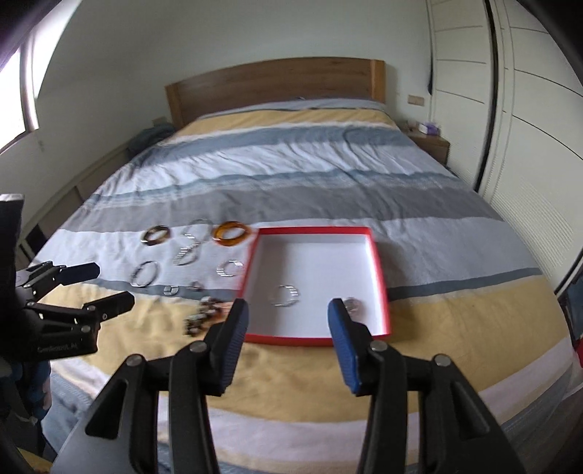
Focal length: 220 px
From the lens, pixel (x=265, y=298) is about 34.6 cm away.
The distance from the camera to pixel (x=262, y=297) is 34.7 cm.
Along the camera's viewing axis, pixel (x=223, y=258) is 41.5 cm out.
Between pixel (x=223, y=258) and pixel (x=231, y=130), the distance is 113.4 cm.
